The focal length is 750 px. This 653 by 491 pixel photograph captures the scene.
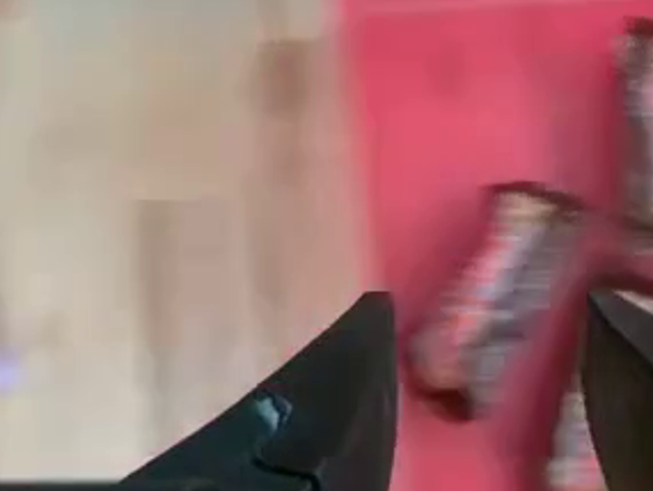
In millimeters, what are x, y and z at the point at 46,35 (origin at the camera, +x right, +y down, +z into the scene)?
(-109, -84, 310)

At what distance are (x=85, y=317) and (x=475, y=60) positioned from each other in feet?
0.60

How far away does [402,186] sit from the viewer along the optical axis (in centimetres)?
29.8

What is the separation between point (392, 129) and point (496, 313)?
89mm

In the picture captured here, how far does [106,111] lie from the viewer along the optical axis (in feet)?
1.00

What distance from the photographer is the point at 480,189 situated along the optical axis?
0.30 meters

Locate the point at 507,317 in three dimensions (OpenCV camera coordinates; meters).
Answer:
(0.065, 0.026, 0.261)

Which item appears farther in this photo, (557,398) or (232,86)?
(232,86)

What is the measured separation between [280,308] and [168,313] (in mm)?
41

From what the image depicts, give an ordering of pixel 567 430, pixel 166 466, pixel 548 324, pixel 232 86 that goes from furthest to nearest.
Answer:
pixel 232 86
pixel 548 324
pixel 567 430
pixel 166 466

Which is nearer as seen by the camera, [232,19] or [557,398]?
[557,398]

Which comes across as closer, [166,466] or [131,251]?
[166,466]

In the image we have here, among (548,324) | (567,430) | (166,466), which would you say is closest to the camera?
(166,466)

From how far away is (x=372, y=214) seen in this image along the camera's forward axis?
0.970 ft

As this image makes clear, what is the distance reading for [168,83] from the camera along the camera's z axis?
30.7cm

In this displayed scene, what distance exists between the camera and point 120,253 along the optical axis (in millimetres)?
292

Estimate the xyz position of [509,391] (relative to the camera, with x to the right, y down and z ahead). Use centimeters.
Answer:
(7.0, 5.5, 27.9)

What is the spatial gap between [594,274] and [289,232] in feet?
0.40

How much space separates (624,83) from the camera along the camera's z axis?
0.962 ft

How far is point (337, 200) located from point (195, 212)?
54 millimetres

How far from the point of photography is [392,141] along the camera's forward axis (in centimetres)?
30.2

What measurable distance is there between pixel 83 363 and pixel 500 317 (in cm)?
15.0

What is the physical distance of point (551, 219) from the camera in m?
0.26
